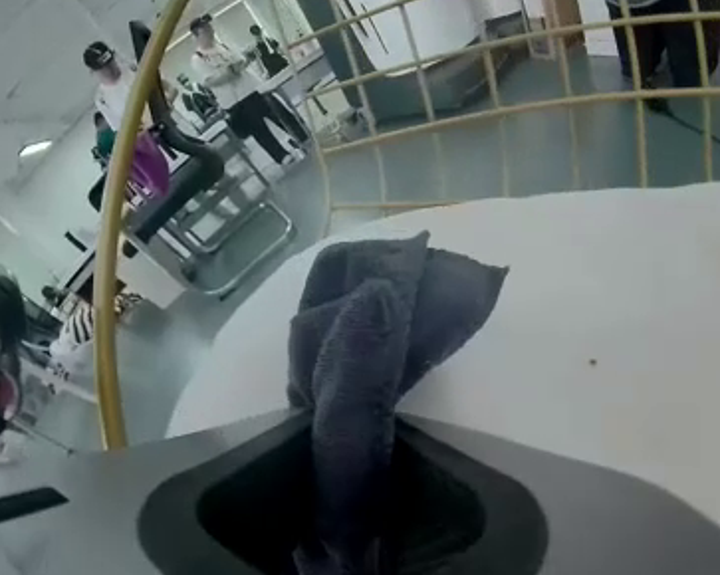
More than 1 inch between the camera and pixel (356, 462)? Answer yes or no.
yes
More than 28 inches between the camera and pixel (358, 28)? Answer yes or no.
yes
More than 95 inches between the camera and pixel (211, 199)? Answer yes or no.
no
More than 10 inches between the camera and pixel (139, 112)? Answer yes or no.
no
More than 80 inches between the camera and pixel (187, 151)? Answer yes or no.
no
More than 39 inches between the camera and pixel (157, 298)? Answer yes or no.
yes
